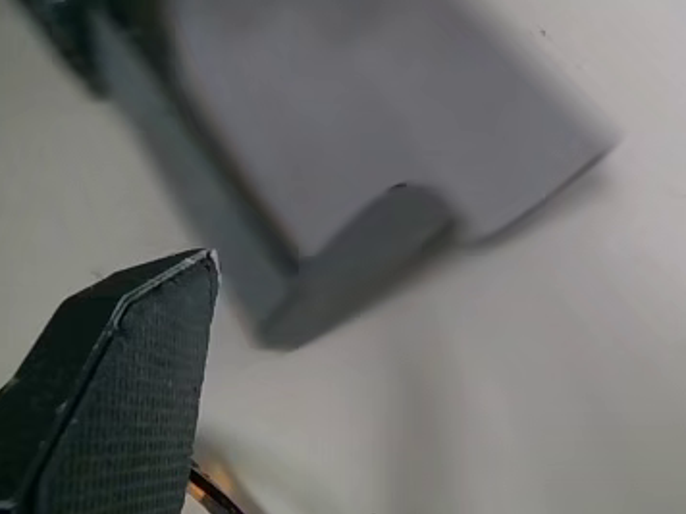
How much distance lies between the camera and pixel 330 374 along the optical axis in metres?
0.19

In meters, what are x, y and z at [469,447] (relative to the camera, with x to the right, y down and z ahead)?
(0.031, 0.047, 0.186)

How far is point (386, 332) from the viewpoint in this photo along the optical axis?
7.92 inches

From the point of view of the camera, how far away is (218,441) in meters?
0.18

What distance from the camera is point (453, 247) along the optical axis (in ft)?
0.71

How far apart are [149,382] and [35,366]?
0.01 meters

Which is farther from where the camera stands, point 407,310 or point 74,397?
point 407,310

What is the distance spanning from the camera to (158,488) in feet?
0.27

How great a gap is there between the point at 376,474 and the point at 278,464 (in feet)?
0.07

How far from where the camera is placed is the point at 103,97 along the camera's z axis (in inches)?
8.93

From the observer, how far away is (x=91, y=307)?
0.254 feet

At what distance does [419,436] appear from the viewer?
18.7cm

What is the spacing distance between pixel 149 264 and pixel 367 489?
4.19 inches

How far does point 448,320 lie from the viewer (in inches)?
8.06

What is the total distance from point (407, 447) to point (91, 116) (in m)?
0.13

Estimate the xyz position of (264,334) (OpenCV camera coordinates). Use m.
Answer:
(-0.019, 0.019, 0.197)

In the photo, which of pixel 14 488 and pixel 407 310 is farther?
pixel 407 310

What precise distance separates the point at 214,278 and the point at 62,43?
0.494 ft

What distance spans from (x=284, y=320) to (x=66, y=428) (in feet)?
0.45

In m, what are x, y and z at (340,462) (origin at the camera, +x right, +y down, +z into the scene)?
(0.000, 0.048, 0.182)
